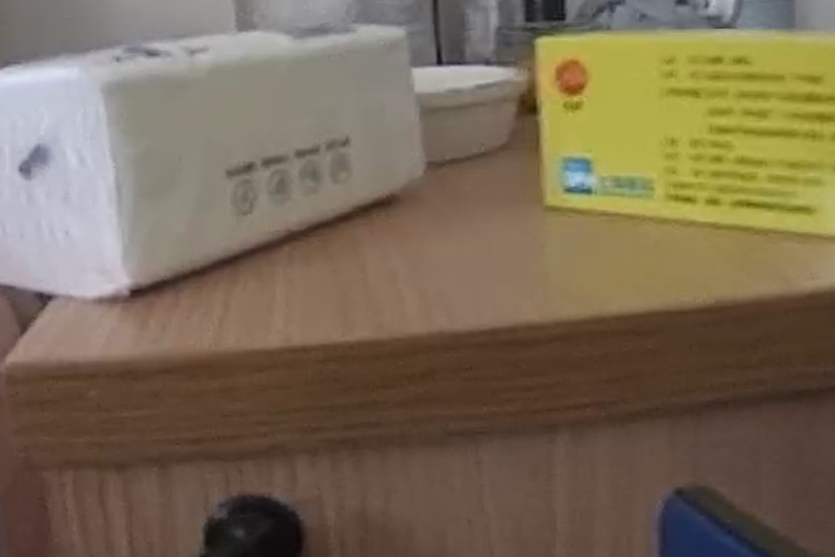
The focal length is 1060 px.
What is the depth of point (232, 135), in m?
0.272
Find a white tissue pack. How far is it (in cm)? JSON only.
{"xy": [121, 171], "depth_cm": 24.2}
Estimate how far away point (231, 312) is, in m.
0.237
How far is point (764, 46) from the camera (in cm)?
25.3
